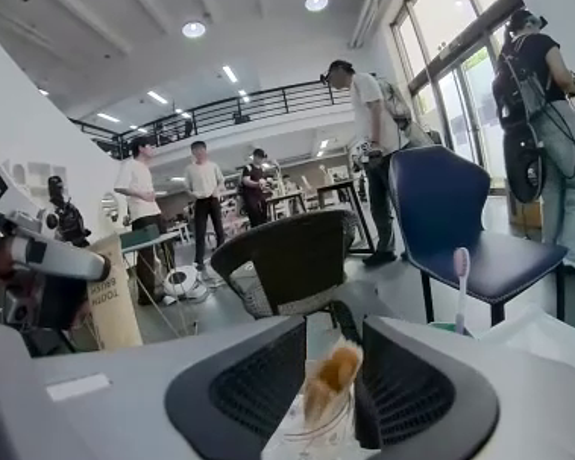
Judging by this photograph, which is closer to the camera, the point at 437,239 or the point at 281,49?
the point at 437,239

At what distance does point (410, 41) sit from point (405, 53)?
12.94 inches

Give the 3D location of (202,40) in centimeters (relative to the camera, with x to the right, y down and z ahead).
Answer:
(-241.9, -471.8, 474.1)

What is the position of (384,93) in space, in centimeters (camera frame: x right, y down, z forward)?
(70.0, -102.7, 142.8)

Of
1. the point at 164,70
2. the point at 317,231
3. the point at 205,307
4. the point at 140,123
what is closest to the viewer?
the point at 317,231

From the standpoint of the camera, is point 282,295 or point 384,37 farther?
point 384,37

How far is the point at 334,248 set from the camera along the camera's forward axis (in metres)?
0.68

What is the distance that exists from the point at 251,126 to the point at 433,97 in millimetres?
4218

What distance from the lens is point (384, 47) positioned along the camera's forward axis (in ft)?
13.26

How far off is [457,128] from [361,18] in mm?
3501

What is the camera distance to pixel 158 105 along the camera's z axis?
6013mm

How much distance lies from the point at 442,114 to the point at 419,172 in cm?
392.6

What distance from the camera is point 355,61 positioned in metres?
4.99

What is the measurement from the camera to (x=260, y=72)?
5.27 m

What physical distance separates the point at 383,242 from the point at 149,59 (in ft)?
23.84

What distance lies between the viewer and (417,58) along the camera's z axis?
3.49 metres

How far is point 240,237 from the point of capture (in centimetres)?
61.3

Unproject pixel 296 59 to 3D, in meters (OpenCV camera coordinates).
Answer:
(0.071, -4.413, 5.086)

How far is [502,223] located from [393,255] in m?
1.30

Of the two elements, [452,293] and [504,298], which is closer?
[504,298]

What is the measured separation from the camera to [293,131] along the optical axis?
544.3 cm

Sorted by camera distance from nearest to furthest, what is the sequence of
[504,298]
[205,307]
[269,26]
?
[504,298] → [205,307] → [269,26]

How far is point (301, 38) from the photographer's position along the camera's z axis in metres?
4.75
